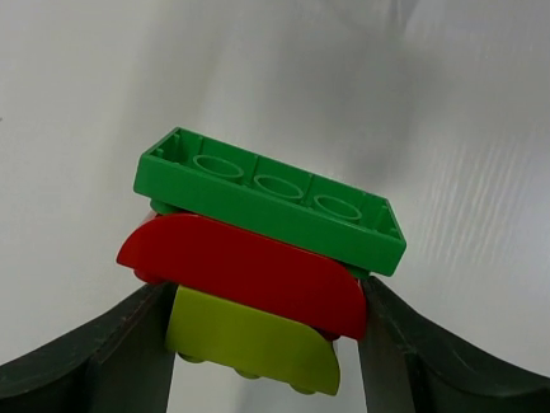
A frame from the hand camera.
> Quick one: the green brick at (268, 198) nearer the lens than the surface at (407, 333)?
nope
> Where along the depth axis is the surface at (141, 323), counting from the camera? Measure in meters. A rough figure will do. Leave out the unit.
0.11
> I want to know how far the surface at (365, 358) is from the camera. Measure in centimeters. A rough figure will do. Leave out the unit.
13
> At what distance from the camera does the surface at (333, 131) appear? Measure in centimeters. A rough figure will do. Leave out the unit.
30
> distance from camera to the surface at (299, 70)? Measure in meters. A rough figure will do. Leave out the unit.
0.31
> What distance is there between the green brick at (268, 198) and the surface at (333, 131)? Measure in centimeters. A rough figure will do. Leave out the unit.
19
